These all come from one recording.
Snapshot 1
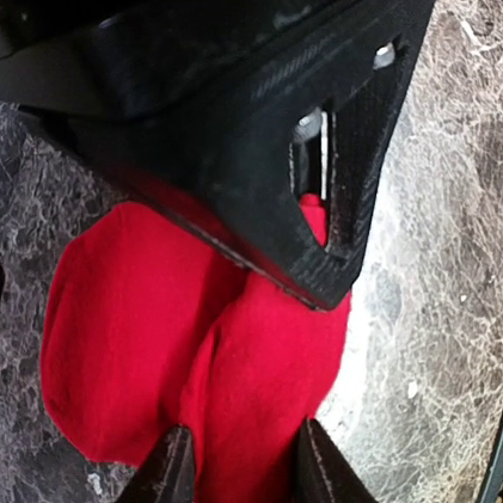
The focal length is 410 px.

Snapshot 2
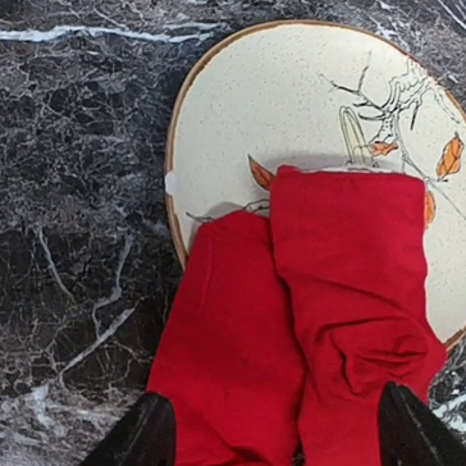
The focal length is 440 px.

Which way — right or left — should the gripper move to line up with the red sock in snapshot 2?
Right.
